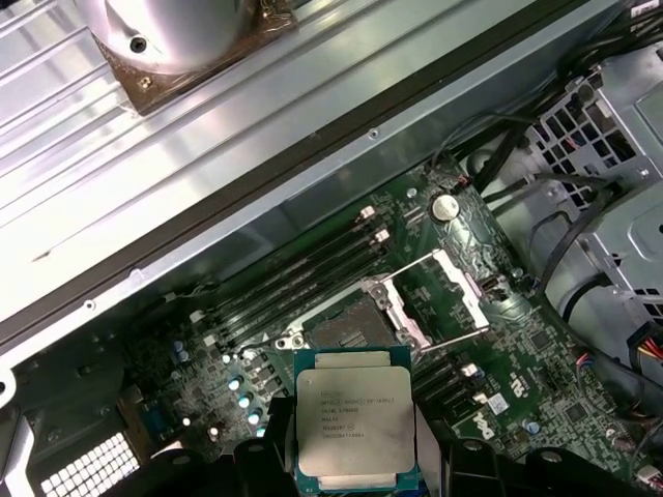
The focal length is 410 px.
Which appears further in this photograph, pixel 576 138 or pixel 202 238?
pixel 576 138

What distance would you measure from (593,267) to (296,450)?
0.958ft

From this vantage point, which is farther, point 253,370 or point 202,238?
point 253,370

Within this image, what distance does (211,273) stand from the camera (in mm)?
294

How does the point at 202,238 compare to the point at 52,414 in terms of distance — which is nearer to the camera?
the point at 202,238

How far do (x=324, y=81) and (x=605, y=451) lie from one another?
1.195ft

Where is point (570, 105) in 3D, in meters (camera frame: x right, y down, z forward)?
(0.159, -0.099, 0.269)

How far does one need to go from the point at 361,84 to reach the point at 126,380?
297mm

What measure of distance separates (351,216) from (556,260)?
14.4 cm

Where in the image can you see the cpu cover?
(461,289)

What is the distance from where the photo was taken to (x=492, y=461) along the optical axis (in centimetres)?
10.0

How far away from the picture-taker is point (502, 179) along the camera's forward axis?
33.6cm

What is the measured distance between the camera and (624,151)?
0.25 meters

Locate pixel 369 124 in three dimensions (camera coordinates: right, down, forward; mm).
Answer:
(16, -54, 172)

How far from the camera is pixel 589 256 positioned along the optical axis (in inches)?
12.77

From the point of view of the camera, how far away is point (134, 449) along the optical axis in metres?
0.27

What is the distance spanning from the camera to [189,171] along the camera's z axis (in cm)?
34.9

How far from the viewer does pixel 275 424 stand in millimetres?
128
